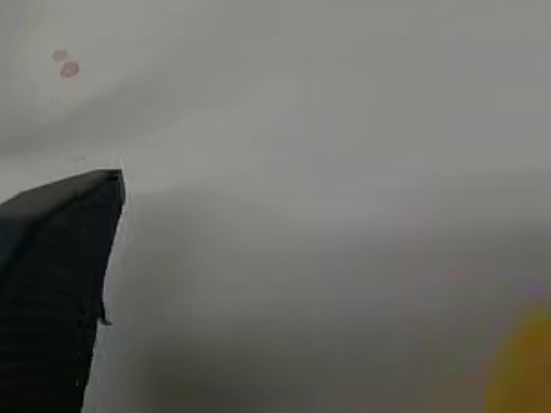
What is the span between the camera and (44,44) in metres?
0.125

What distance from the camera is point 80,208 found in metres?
0.086

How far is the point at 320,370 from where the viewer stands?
0.093 metres

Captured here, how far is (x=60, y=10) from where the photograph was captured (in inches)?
5.05

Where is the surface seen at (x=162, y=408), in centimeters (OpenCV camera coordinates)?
(-1.3, 2.4, 8.9)

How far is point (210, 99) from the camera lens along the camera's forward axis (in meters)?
0.118

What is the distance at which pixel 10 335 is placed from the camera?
0.068 meters

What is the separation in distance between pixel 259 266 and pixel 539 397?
40 millimetres

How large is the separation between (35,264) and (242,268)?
0.115 ft

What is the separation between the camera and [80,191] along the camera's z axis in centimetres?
8.9

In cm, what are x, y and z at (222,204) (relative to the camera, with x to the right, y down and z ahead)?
(-0.8, 0.0, 10.8)

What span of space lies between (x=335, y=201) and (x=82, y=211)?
3.8 centimetres

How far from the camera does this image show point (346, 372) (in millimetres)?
93

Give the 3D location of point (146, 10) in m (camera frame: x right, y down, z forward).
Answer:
(-0.024, -0.036, 0.128)

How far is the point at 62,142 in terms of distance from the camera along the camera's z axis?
11.6 cm
